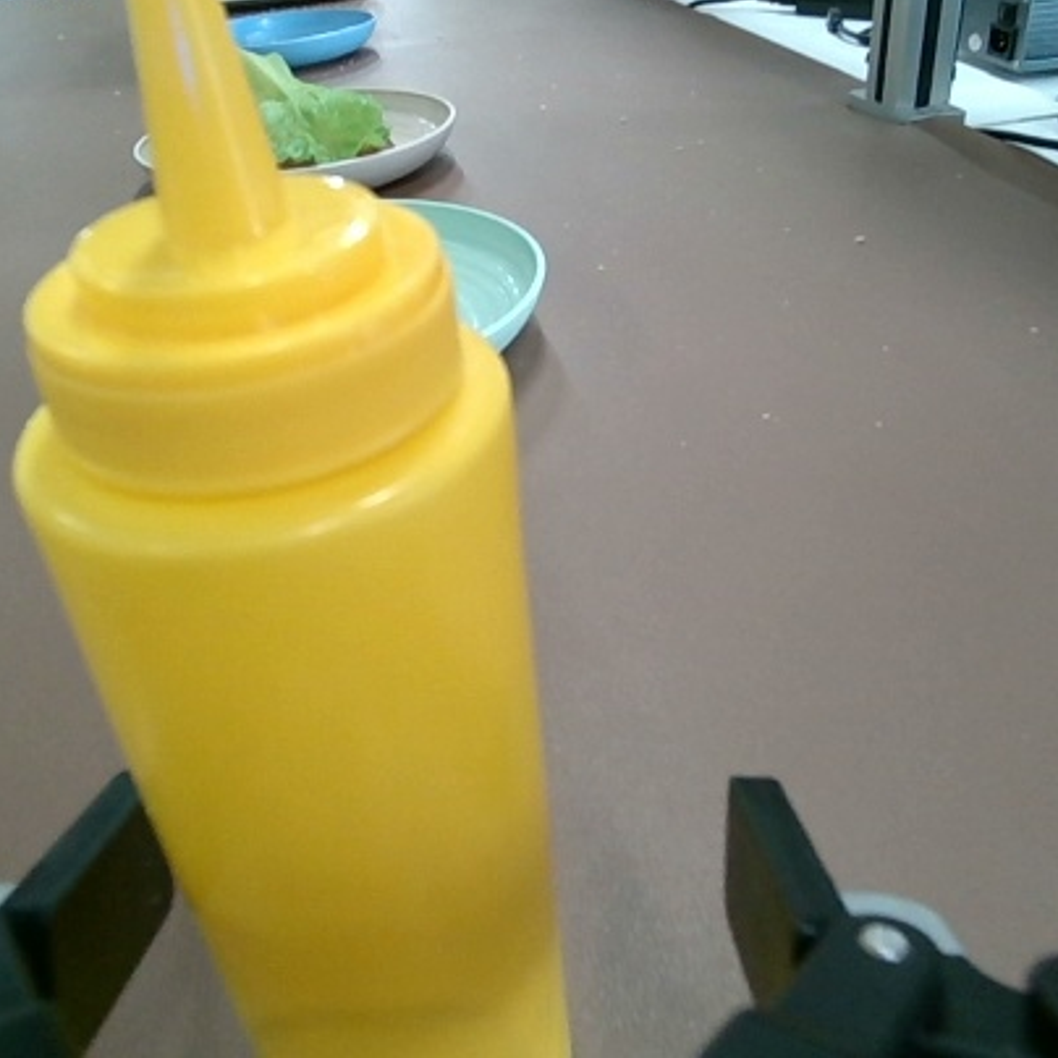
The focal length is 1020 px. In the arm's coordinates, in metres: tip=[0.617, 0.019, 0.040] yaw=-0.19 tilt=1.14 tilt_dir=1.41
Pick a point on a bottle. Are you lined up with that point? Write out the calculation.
Bottle: at (299, 587)
Spot straight below the gripper: (487, 970)
Gap right in the picture ≈ -0.002 m
Gap up in the picture ≈ -0.044 m, after correcting for the viewing angle (in raw pixels, the point is above the landing spot)
Picture right, in the arm's axes = (cos(yaw), sin(yaw)) = (cos(-0.19), sin(-0.19)) = (0.982, -0.189)
Picture up, in the arm's axes = (-sin(yaw), cos(yaw)) = (0.189, 0.982)
Move = gap right * picture right + gap up * picture up = -0.002 * (0.982, -0.189) + (-0.044) * (0.189, 0.982) = (-0.010, -0.043) m
New position = tip + move = (0.617, 0.019) + (-0.010, -0.043) = (0.607, -0.024) m
Length of the move = sqrt((-0.010)^2 + (-0.043)^2) = 0.044 m
Lined up (within 0.02 m)? 0.044 >= 0.02, so no
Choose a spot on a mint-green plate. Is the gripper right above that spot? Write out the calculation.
Mint-green plate: at (480, 271)
Spot straight below the gripper: (487, 970)
Gap right in the picture ≈ -0.007 m
Gap up in the picture ≈ 0.307 m
Picture right, in the arm's axes = (cos(yaw), sin(yaw)) = (cos(-0.19), sin(-0.19)) = (0.982, -0.189)
Picture up, in the arm's axes = (-sin(yaw), cos(yaw)) = (0.189, 0.982)
Move = gap right * picture right + gap up * picture up = -0.007 * (0.982, -0.189) + 0.307 * (0.189, 0.982) = (0.051, 0.303) m
New position = tip + move = (0.617, 0.019) + (0.051, 0.303) = (0.668, 0.322) m
Length of the move = sqrt(0.051^2 + 0.303^2) = 0.307 m
Lined up (within 0.02 m)? 0.307 >= 0.02, so no
